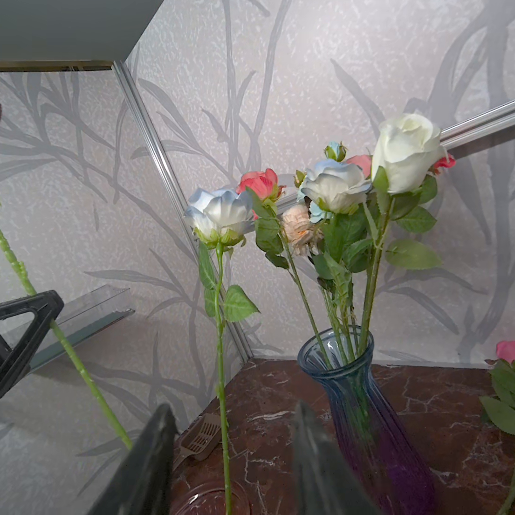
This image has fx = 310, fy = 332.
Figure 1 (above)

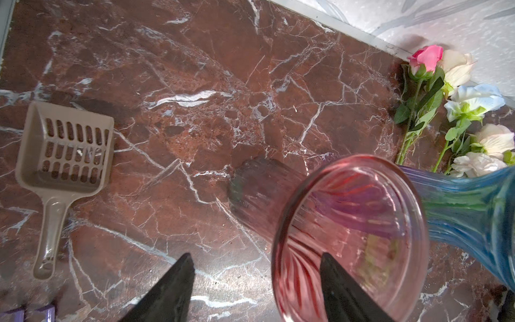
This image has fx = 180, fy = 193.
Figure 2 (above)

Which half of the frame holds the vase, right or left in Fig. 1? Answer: Right.
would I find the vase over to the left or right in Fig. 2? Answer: Right.
